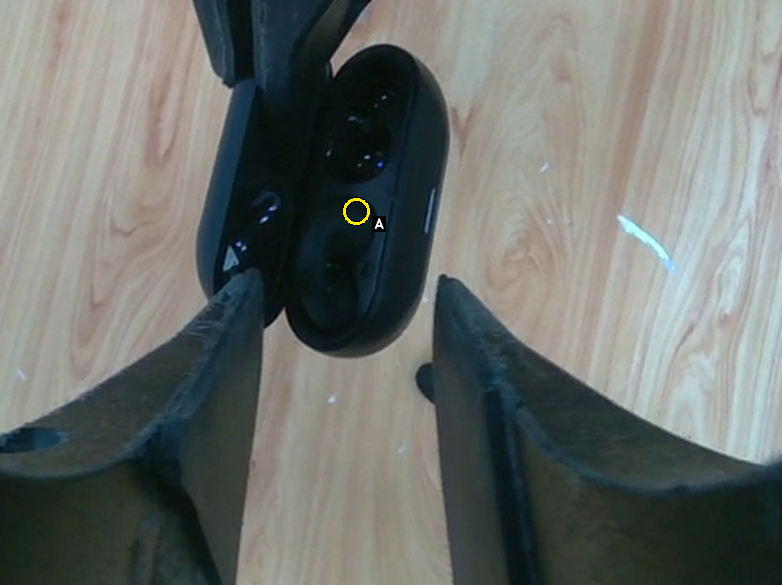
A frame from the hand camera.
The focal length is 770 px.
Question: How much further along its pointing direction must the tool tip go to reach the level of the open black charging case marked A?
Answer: 0.7 inches.

